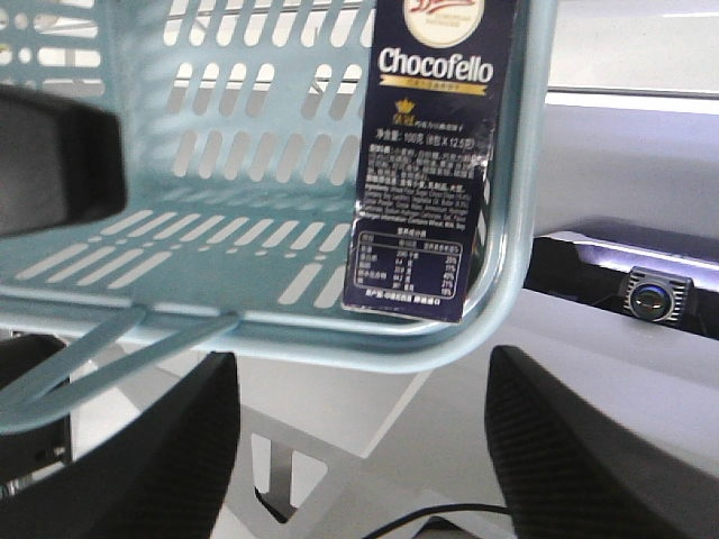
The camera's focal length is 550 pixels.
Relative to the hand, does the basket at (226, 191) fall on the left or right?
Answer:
Left
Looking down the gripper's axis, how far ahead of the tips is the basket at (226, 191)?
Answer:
24.7 centimeters
